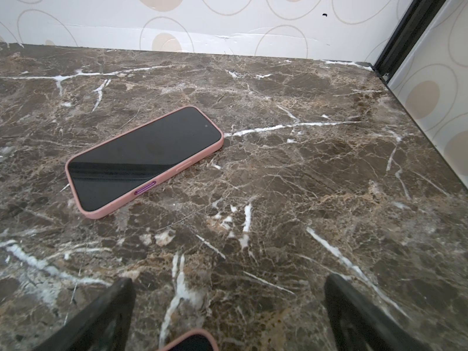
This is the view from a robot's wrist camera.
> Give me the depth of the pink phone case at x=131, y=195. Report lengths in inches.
7.0
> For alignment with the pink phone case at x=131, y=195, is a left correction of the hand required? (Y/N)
Y
